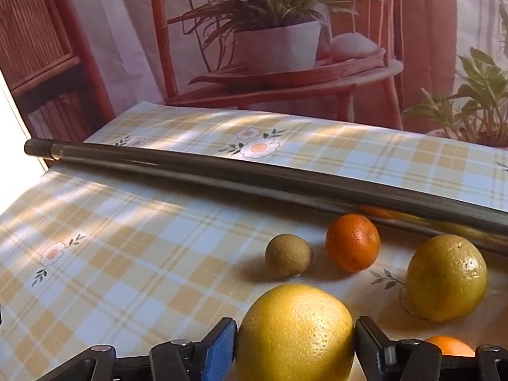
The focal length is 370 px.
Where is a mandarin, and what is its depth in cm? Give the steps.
Location: (353, 242)
Opposite edges: (333, 222), (373, 263)
Apparent size = √((373 - 333)² + (263 - 222)²) = 57 px
Physical size ≈ 3.5 cm
Distance from the camera = focal length · physical size / apparent size = 370 · 3.5 / 57 = 22.7 cm
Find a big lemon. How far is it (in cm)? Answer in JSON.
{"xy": [296, 351], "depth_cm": 12.0}
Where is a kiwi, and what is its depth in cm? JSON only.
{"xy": [289, 257], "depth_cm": 22.1}
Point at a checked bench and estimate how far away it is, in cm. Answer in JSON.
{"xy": [128, 240], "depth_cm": 28.8}
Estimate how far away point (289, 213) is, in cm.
27.9
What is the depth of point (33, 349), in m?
0.22
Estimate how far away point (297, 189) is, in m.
0.27
